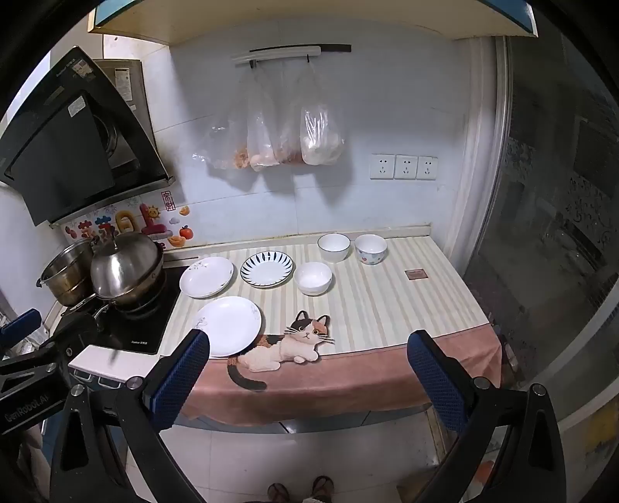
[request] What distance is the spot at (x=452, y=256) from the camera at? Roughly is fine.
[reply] 86 cm
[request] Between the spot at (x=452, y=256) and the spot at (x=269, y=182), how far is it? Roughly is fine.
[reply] 77 cm
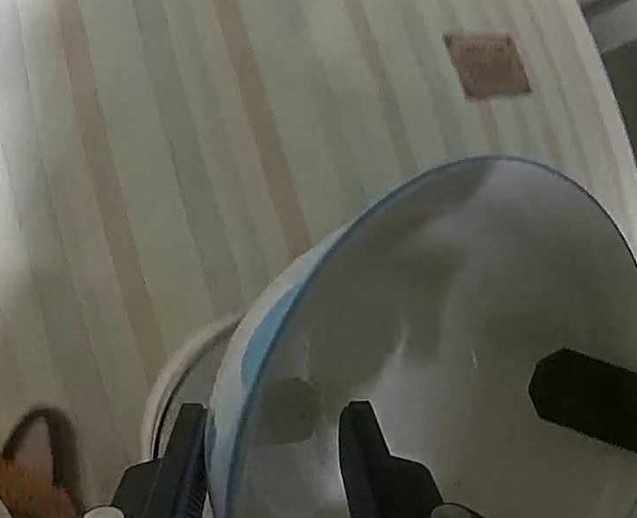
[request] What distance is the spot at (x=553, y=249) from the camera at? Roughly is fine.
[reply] 15 cm
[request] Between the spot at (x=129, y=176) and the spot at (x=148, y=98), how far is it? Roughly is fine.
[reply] 4 cm
